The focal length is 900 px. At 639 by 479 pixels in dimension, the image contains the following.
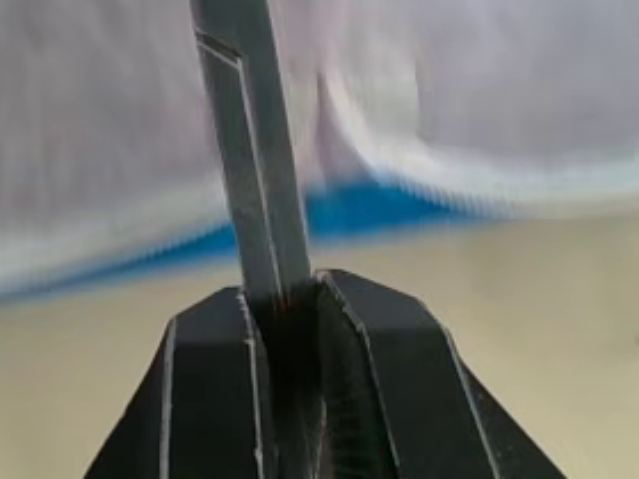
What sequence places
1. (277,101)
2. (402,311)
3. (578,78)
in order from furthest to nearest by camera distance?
(578,78) → (277,101) → (402,311)

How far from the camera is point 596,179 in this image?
15.1cm

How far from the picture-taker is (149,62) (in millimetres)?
127

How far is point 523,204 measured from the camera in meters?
0.15

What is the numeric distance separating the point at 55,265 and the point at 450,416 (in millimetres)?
77

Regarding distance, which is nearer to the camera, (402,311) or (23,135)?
(402,311)

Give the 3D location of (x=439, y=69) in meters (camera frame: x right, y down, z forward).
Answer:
(0.018, -0.026, 0.140)

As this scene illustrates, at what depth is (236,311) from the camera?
3.33 inches

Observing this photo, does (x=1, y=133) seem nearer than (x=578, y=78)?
Yes

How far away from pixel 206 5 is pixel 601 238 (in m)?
0.08

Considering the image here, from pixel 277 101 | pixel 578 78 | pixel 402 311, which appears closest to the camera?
pixel 402 311

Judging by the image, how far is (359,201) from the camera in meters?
0.14

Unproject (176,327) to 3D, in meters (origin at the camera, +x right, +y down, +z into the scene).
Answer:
(-0.013, 0.008, 0.081)

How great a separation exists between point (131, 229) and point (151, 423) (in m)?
0.07

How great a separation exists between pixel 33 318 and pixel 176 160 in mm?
33

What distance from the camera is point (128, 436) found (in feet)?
0.23

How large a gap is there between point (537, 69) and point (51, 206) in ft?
0.26

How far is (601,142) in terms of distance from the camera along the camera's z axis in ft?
0.49

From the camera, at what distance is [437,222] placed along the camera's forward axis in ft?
0.48

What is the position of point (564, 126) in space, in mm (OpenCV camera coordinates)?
(38, -18, 148)

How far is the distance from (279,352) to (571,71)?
0.08m

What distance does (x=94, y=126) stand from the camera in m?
0.13
